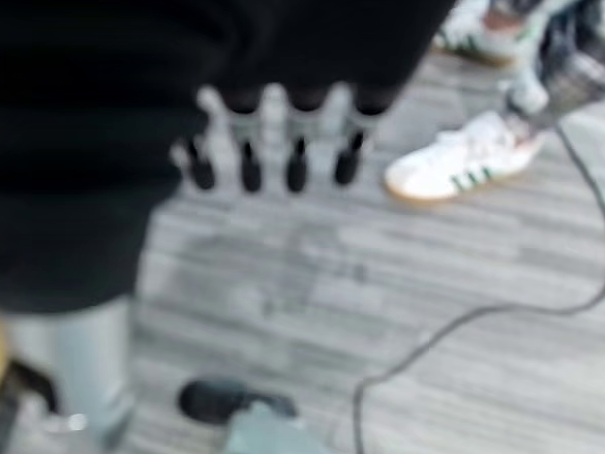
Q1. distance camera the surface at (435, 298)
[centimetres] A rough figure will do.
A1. 56

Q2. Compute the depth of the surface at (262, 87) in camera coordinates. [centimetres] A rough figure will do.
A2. 11

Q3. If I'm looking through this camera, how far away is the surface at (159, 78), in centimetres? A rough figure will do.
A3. 9

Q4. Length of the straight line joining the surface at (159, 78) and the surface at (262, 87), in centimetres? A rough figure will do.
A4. 4

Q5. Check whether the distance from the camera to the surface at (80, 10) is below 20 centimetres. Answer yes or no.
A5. yes

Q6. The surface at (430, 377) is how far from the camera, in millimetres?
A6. 508

